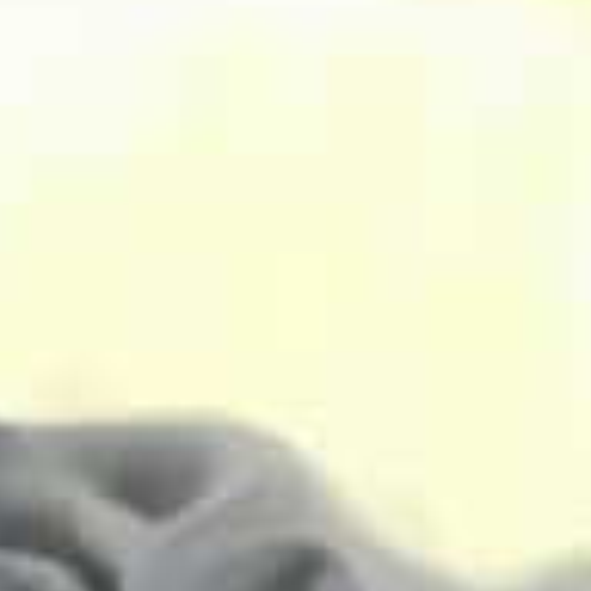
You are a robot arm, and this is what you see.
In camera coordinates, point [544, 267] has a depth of 54.7 cm.
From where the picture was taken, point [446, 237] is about 56.5 cm away.
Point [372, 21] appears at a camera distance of 61.1 cm.
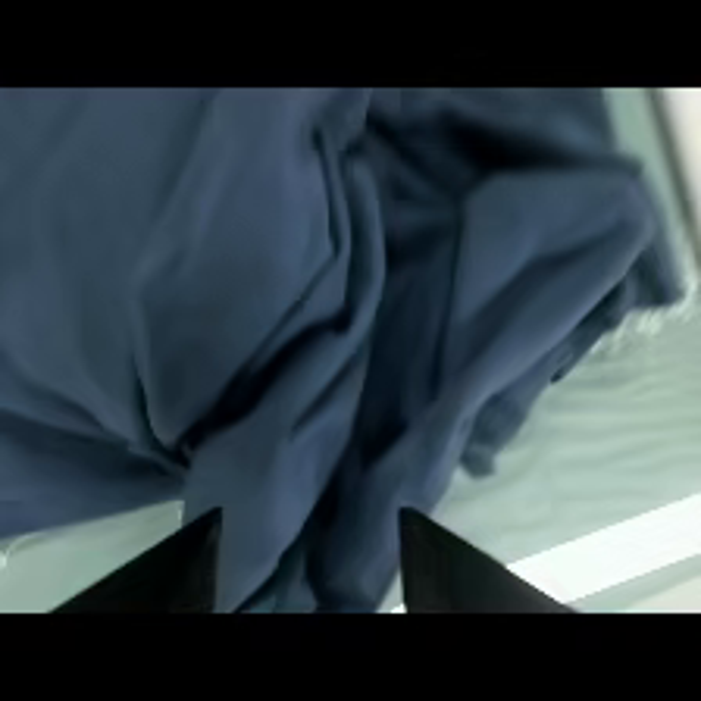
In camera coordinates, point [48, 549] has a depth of 30.4 cm.
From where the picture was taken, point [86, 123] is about 27.2 cm away.
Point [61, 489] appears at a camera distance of 29.7 cm.
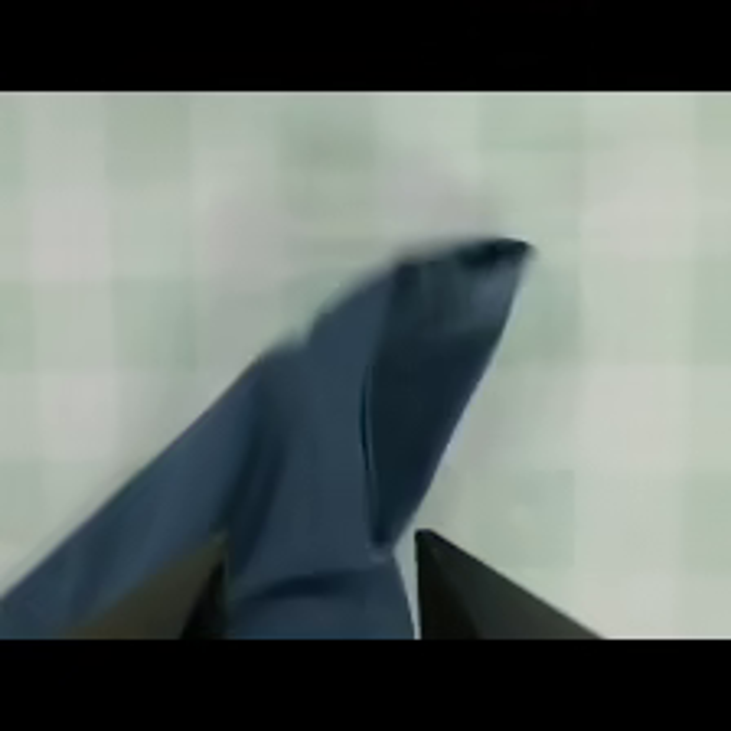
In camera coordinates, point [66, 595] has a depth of 32.7 cm.
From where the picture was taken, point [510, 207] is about 29.7 cm away.
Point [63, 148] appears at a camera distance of 33.9 cm.
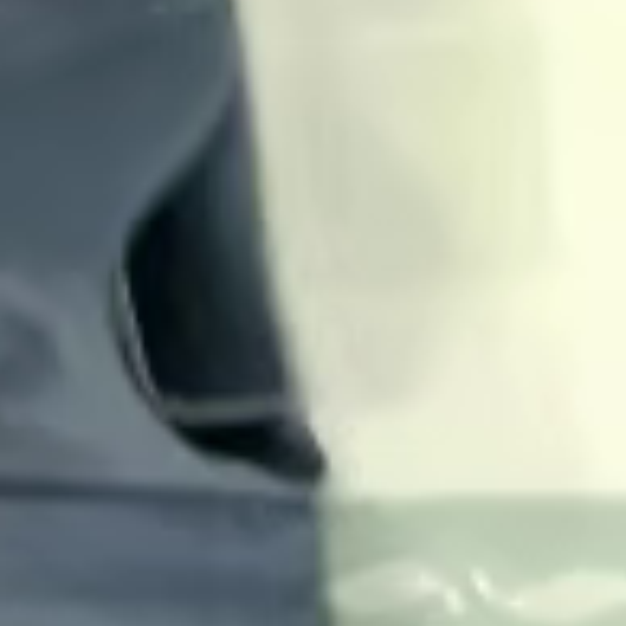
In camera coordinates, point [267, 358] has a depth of 26.5 cm.
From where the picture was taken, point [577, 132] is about 23.0 cm away.
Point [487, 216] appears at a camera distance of 24.0 cm.
